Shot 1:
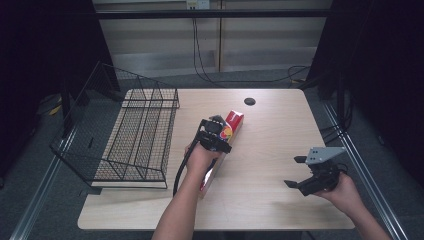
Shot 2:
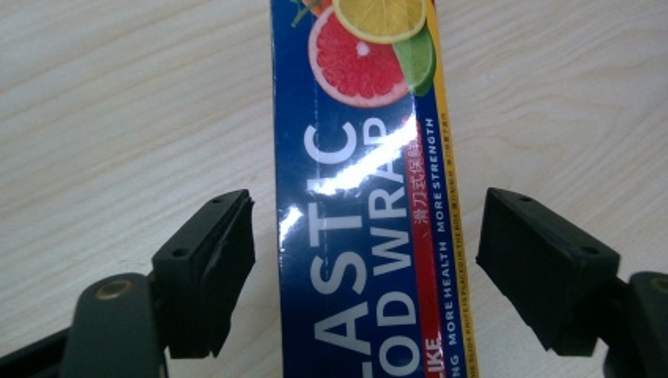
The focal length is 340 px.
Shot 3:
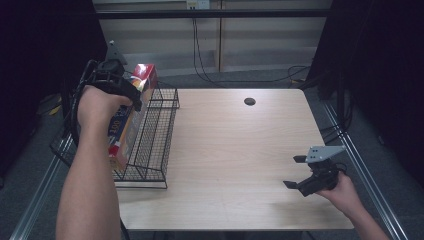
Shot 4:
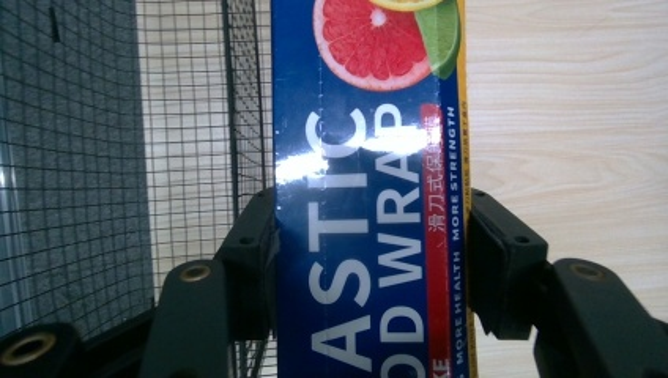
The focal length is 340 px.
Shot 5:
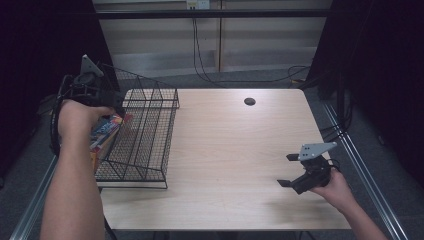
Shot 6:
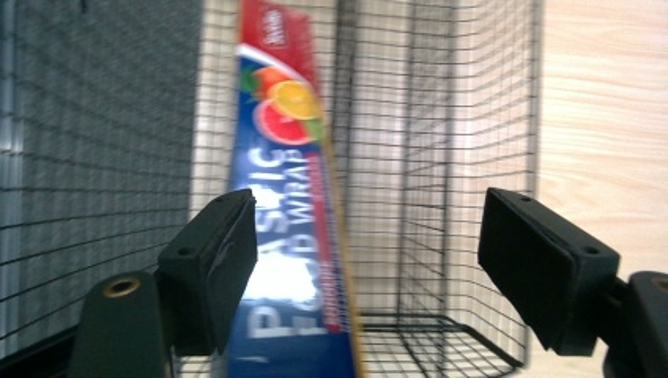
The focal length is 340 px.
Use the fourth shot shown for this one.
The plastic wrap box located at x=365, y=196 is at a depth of 3.2 inches.
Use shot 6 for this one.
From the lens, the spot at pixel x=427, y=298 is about 13.4 inches away.
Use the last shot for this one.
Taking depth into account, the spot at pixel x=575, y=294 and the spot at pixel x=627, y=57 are 17.0 inches apart.
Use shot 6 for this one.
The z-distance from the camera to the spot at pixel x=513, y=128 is 13.7 inches.
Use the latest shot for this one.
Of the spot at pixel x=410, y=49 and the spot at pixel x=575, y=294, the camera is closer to the spot at pixel x=575, y=294.
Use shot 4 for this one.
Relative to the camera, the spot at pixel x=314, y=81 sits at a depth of 3.3 inches.
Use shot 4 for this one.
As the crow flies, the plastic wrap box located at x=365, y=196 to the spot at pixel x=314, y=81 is 1.2 inches.
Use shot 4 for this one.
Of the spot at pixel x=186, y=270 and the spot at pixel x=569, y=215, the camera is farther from the spot at pixel x=569, y=215.
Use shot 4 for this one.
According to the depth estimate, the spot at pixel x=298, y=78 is 3.3 inches from the camera.
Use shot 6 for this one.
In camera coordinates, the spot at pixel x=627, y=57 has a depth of 14.4 inches.
